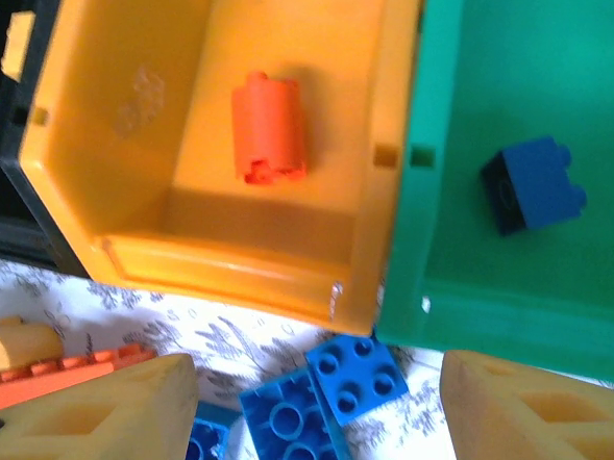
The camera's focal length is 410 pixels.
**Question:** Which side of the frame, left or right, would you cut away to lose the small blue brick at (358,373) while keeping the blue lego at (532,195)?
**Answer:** Left.

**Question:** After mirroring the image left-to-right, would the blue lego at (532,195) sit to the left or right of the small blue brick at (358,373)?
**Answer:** Left.

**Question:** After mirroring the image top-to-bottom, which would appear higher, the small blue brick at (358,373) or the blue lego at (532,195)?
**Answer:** The small blue brick.

